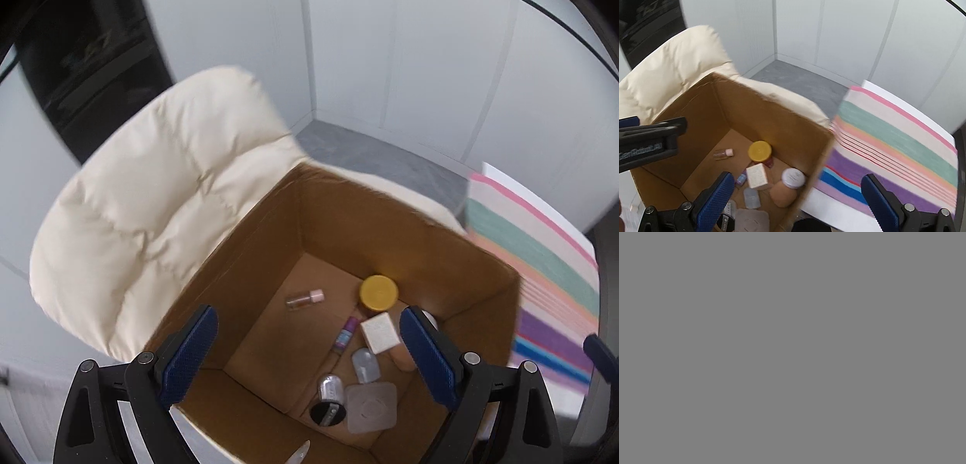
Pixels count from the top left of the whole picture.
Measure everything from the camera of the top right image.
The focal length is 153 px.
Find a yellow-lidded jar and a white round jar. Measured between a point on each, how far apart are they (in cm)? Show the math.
Yellow-lidded jar: at (760, 150), depth ~ 35.8 cm
White round jar: at (794, 177), depth ~ 36.2 cm
Offset across the image ~ 10.5 cm
Depth offset = 36.2 - 35.8 = 0.4 cm
Distance = sqrt(offset across the image**2 + depth offset**2) = sqrt(10.5**2 + 0.4**2) = 10.5 cm
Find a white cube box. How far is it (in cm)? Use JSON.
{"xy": [757, 175], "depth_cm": 32.8}
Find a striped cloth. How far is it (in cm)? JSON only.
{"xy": [894, 152], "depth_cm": 39.0}
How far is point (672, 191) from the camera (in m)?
0.277
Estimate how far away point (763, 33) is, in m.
1.067
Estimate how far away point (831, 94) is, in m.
1.161
